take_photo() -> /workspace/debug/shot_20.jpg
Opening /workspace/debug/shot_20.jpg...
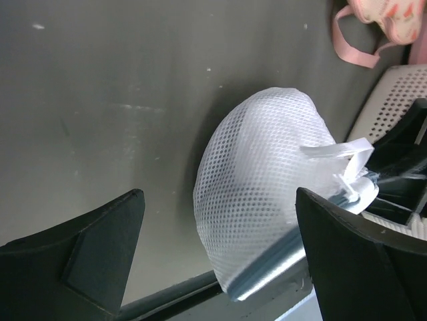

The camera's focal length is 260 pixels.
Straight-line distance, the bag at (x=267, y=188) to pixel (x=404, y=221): 0.166m.
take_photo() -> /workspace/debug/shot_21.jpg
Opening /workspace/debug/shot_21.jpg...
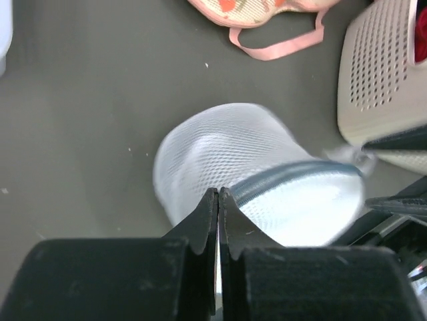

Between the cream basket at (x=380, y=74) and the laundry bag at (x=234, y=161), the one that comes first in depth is the laundry bag.
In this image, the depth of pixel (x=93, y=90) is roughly 0.305m.
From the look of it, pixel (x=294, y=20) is 0.421m from the camera.
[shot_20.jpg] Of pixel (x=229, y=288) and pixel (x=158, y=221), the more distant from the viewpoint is pixel (x=158, y=221).
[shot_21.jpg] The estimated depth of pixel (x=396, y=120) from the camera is 0.333m.
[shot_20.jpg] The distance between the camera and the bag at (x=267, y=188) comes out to 0.190m.
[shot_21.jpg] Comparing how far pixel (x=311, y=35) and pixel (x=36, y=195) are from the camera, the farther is pixel (x=311, y=35).
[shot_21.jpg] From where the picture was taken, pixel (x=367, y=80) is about 0.369m away.
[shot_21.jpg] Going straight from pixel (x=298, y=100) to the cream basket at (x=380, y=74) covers 0.113m.
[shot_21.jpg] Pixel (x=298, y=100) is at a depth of 0.407m.
